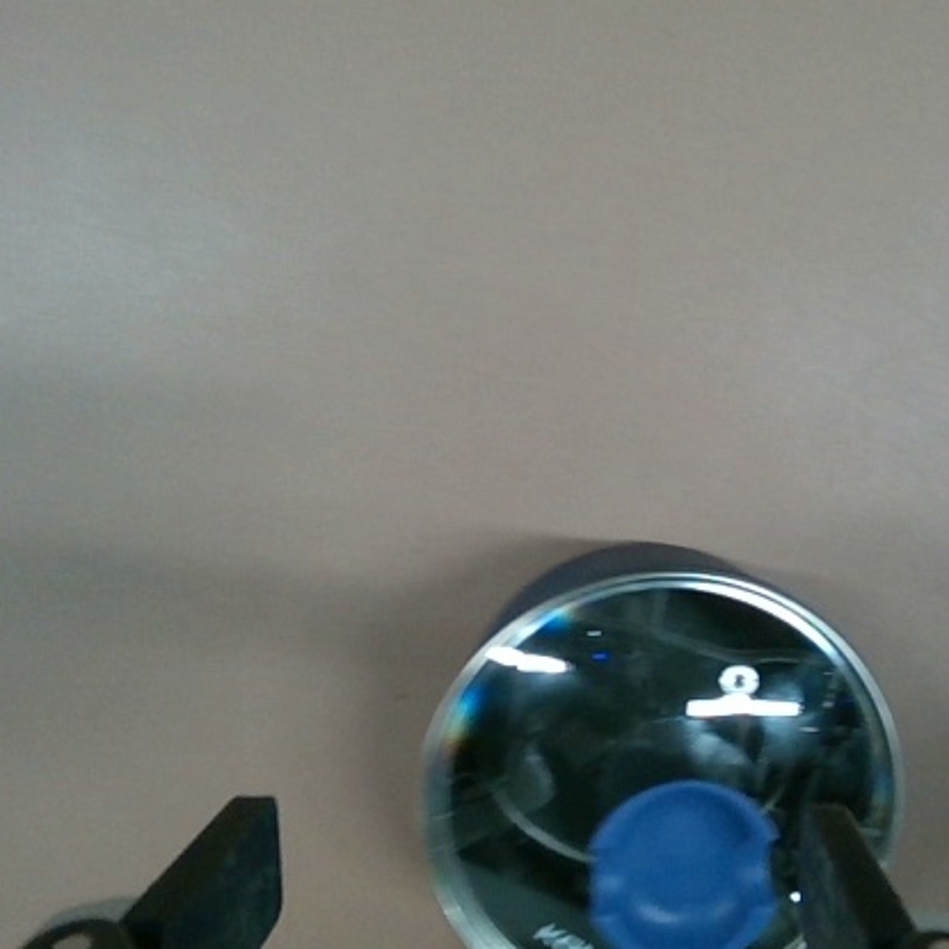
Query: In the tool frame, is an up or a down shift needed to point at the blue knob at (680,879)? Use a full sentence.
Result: For pointing at the blue knob at (680,879), the required vertical shift in the tool frame is down.
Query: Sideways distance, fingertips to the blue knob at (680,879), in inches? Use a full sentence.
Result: To be in line with the blue knob at (680,879), the fingertips should slide 1.4 in right.
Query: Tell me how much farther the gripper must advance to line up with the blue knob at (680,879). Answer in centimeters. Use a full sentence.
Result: Moving straight along its axis, the tool tip reaches the level of the blue knob at (680,879) after 10.2 cm.
